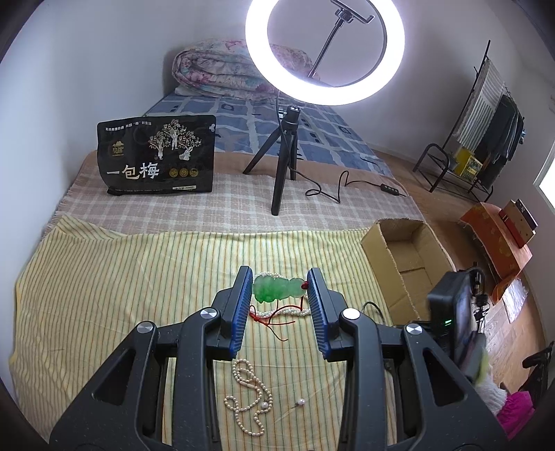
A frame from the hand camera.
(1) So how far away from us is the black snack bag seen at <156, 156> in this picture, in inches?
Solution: 12.9
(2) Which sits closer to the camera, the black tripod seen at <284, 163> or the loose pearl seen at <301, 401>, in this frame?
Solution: loose pearl
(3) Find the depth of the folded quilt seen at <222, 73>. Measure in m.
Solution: 0.817
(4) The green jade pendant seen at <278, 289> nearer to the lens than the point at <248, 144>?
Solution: yes
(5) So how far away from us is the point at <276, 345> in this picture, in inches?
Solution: 9.4
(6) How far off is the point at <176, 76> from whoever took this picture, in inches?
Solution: 29.8
